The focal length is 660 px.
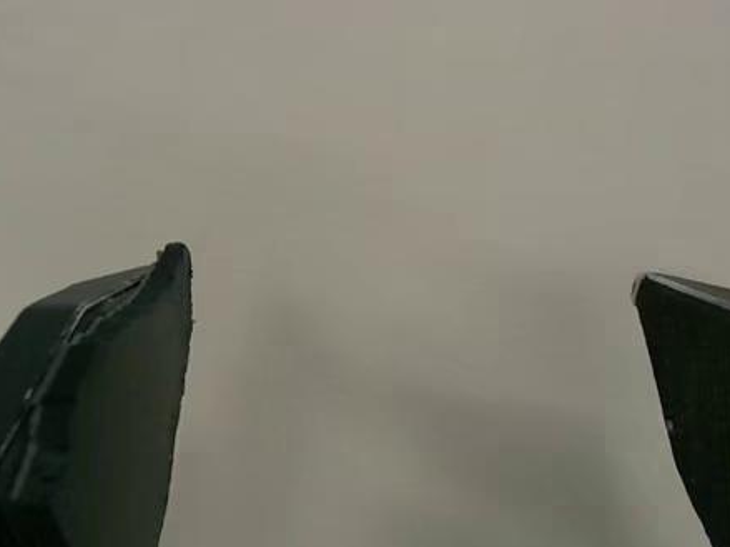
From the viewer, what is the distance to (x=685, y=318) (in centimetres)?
8.3

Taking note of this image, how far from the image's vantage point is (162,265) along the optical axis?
3.59 inches

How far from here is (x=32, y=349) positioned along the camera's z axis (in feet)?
0.211

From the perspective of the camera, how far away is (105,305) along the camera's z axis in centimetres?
7.3

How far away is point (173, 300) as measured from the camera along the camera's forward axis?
8.9 cm

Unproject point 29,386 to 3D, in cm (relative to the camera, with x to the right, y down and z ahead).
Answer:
(-3.1, 1.0, 6.0)

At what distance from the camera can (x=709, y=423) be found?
7.6cm

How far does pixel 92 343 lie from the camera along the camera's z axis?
0.065 m

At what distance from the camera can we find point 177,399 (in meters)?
0.088

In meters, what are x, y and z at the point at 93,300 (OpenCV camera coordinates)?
(-0.030, 0.003, 0.073)

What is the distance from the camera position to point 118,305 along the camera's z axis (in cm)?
7.4
